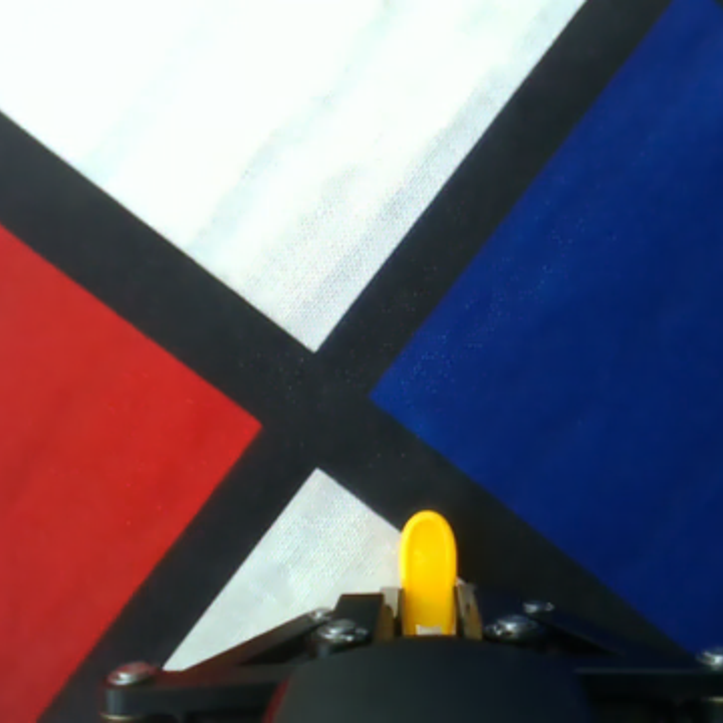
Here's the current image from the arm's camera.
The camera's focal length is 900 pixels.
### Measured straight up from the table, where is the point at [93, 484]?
0.0 cm

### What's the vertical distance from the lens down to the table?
27.5 cm

